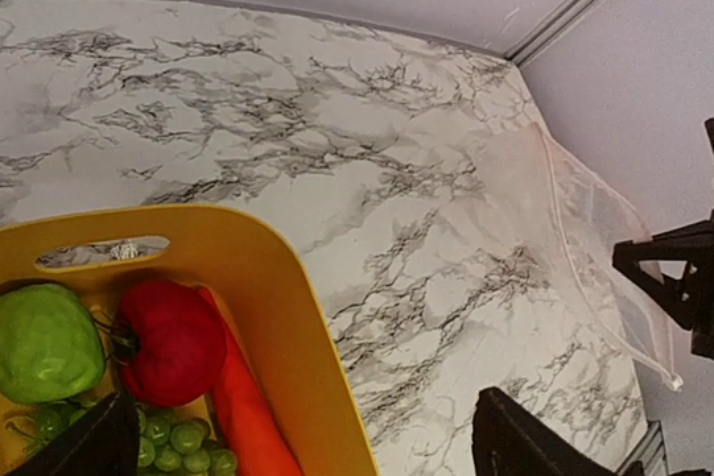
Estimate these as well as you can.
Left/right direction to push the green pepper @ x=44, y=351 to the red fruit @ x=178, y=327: right.
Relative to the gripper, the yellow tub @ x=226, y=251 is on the left.
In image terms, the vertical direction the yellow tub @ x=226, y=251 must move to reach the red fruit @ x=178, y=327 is down.
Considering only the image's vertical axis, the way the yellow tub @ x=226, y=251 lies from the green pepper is up.
